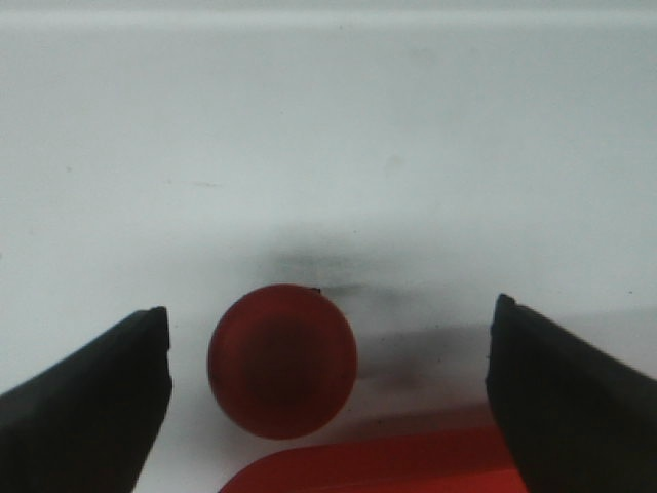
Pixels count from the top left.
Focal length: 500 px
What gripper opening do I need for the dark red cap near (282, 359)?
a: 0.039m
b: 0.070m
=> a: 0.039m
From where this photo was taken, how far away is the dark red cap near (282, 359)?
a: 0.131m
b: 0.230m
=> a: 0.131m
